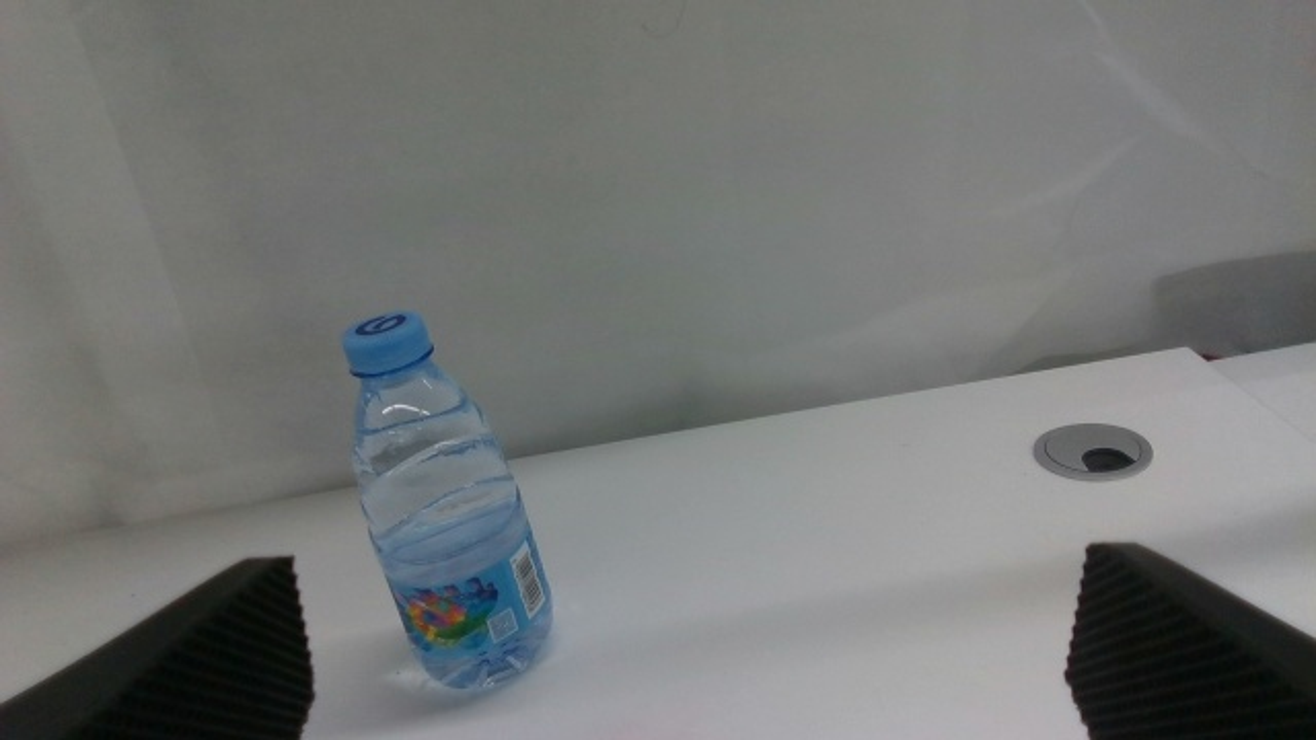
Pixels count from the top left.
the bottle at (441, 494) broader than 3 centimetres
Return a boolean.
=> true
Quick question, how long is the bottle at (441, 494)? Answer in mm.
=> I make the bottle at (441, 494) about 165 millimetres.
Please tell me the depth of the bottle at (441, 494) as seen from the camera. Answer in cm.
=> Roughly 36.9 centimetres.
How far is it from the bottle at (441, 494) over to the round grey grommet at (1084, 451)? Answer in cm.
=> I'd say 33.5 centimetres.
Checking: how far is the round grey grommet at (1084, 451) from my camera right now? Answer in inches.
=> About 19.3 inches.
